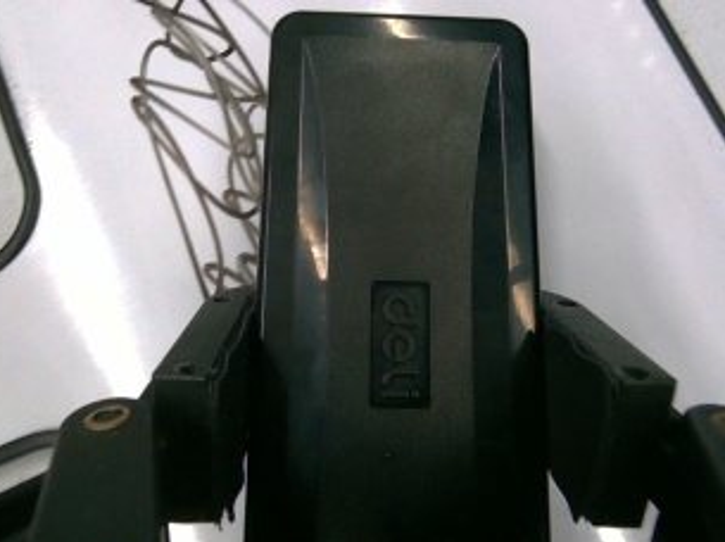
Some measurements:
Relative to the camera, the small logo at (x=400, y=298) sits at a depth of 7.8 cm.
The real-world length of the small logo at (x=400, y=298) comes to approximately 1.8 cm.
